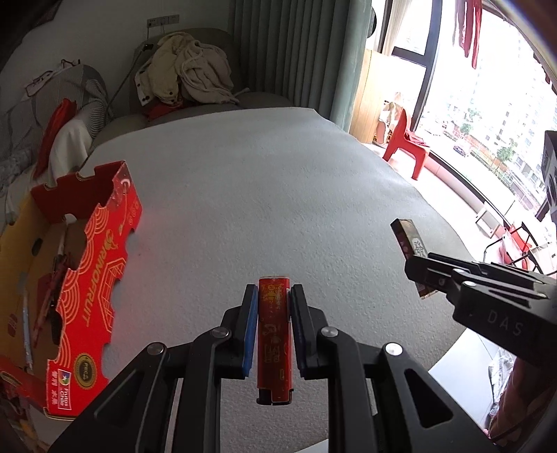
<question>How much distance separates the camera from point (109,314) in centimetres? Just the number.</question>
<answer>16.3</answer>
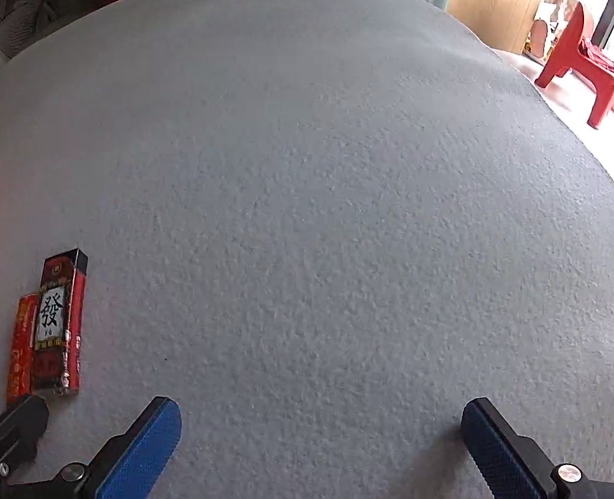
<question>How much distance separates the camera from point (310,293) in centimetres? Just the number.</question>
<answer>13.6</answer>
